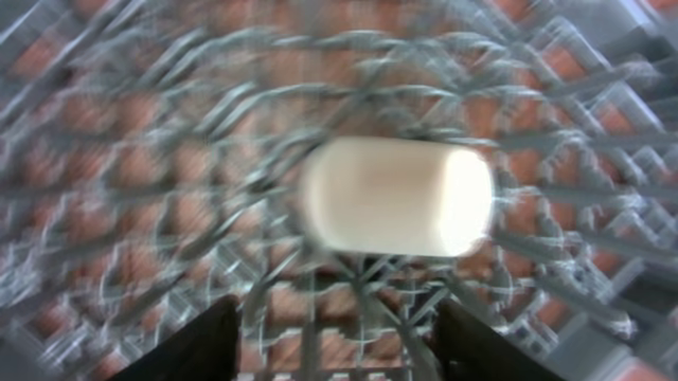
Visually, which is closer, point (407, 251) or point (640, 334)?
point (407, 251)

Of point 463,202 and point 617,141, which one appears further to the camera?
point 617,141

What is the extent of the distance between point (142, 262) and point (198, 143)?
0.10 metres

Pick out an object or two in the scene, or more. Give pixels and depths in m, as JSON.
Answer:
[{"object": "cup", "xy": [397, 196], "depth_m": 0.192}]

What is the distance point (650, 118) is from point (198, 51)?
352mm

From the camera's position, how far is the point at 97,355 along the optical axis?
10.62 inches

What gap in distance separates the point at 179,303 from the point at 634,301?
360mm

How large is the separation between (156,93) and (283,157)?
10.5 cm

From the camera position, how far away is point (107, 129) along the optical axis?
0.26 meters

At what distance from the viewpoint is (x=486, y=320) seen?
278 millimetres

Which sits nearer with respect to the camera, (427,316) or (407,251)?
(407,251)

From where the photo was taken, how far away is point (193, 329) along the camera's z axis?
72 mm

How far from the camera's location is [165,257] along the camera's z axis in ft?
0.88

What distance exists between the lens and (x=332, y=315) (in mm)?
276

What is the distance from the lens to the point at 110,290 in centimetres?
26.8

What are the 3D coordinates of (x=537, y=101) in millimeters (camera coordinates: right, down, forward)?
(164, -72, 277)

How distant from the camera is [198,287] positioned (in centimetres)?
26.9

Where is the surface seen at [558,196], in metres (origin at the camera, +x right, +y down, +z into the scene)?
(0.177, 0.006, 0.271)
